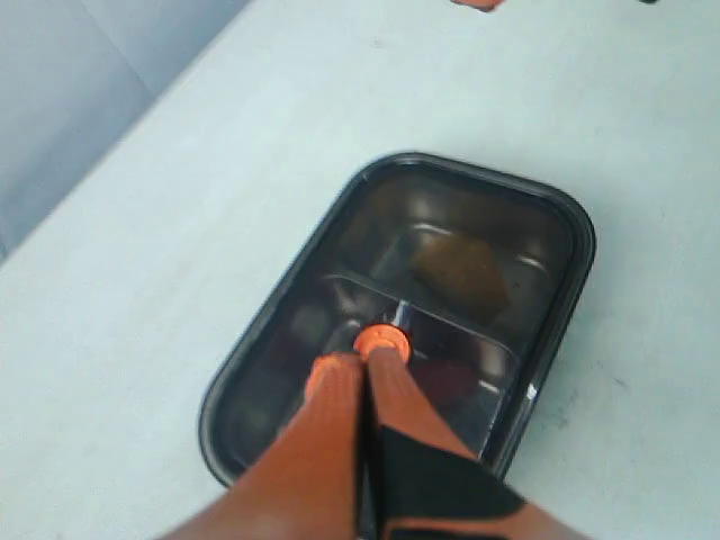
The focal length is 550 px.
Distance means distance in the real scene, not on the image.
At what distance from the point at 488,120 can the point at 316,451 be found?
408 mm

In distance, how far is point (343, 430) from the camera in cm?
8.4

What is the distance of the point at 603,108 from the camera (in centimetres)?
42.6

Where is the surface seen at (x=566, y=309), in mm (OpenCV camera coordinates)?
(103, 32, 277)

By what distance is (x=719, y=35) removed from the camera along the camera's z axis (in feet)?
1.424

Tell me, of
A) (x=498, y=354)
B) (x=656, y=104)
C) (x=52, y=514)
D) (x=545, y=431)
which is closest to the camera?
(x=498, y=354)

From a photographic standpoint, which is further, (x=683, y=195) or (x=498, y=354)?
(x=683, y=195)

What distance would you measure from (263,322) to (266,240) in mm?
134

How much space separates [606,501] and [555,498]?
2.5cm

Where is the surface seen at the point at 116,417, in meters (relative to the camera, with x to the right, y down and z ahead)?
(-0.170, 0.121, 0.392)

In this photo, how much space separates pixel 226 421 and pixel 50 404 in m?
0.199

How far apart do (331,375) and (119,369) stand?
1.187 ft

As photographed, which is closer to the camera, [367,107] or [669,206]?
[669,206]

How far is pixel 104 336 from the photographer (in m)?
0.433

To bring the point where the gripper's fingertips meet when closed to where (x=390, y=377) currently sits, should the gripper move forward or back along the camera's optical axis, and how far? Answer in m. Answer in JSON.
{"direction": "back", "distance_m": 0.019}

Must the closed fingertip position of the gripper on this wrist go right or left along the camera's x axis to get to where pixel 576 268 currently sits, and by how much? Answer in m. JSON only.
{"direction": "right", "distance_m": 0.111}

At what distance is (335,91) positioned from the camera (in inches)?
20.30

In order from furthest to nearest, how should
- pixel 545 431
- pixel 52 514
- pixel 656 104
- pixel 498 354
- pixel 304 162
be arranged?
pixel 304 162, pixel 656 104, pixel 52 514, pixel 545 431, pixel 498 354

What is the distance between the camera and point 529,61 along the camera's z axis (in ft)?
1.548

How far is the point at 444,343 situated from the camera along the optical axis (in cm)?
29.4

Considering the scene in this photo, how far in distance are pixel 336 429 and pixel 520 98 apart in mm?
420

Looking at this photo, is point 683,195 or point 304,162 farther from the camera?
point 304,162

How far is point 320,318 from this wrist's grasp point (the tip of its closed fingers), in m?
0.219

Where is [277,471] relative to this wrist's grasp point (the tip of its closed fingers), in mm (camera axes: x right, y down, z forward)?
(-12, -2, -47)

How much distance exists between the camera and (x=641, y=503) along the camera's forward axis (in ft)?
0.936

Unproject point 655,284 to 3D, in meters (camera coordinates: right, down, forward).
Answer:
(0.182, 0.024, 0.344)

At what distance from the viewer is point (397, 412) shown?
0.089m
